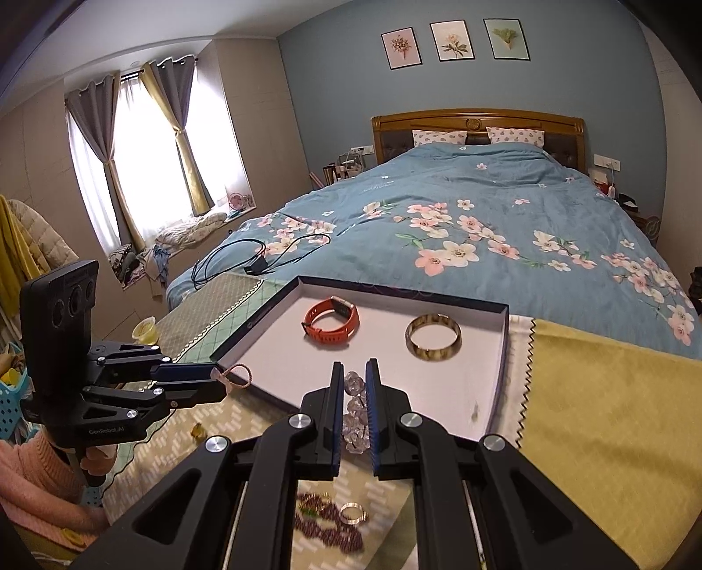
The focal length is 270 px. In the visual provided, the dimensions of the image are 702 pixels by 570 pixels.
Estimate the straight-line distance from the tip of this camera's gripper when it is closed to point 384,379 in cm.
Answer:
13.8

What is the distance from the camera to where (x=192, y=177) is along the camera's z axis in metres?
2.01

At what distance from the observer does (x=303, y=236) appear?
93.3cm

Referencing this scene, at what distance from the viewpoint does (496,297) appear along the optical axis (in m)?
0.43

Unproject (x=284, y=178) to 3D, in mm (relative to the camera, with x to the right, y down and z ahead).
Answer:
(-706, -1310, 2551)

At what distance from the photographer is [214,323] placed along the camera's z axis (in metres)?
0.40

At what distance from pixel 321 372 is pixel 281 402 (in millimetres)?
64

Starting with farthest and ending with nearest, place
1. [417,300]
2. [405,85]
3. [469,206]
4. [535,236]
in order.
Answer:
[405,85] > [469,206] > [535,236] > [417,300]

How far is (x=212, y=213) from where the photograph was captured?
2.20 m

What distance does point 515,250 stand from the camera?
1.860 feet

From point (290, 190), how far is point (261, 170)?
0.43m

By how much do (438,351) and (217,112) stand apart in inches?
110.76

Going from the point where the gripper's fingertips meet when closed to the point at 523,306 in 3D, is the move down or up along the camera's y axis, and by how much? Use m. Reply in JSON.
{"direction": "up", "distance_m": 0.031}

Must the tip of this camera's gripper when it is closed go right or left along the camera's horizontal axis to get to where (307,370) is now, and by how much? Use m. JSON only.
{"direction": "left", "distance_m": 0.050}

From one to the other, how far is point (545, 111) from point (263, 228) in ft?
7.00

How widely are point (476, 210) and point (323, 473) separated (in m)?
0.89

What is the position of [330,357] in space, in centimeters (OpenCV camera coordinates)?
(-2.5, 6.0, 29.7)

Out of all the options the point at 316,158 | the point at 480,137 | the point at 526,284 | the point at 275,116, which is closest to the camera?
the point at 526,284

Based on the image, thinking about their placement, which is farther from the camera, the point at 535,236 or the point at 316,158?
the point at 316,158

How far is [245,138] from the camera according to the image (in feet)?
6.72

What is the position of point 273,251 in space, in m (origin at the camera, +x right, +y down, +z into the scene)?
(-0.265, -0.176, 0.865)

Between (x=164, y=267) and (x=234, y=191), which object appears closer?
(x=164, y=267)

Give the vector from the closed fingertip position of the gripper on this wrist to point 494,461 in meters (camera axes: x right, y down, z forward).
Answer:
(0.038, 0.007, -0.071)

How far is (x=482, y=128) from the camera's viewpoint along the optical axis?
1.54 metres

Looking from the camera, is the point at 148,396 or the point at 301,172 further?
the point at 301,172

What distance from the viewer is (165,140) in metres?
1.69

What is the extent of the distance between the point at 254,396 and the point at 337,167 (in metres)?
2.53
